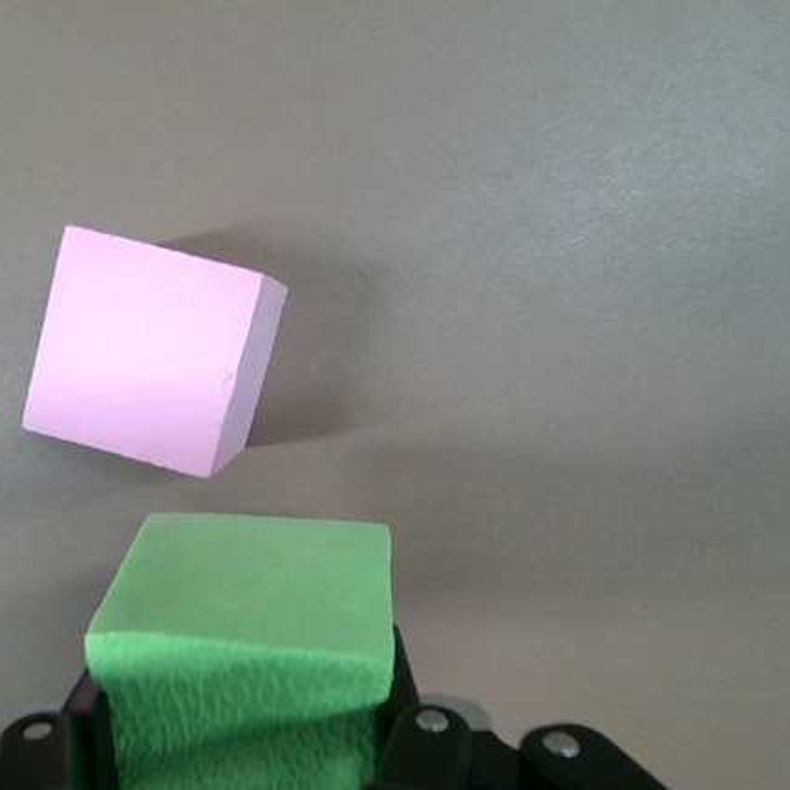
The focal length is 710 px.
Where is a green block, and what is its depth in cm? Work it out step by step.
Pixel: (242, 637)
Edge pixels: (92, 673), (392, 673)
Apparent span = 392 − 92 = 300 px
True span ≈ 5.3 cm
Distance = focal length × true span ÷ apparent span = 710 × 5.3 ÷ 300 = 12.5 cm
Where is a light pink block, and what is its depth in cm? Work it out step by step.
Pixel: (160, 335)
Edge pixels: (126, 454), (177, 254)
Apparent span = √((177 − 126)² + (454 − 254)²) = 206 px
True span ≈ 5.9 cm
Distance = focal length × true span ÷ apparent span = 710 × 5.9 ÷ 206 = 20.3 cm
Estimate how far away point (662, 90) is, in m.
0.234
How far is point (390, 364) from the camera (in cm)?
25.2
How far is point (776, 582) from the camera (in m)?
0.244
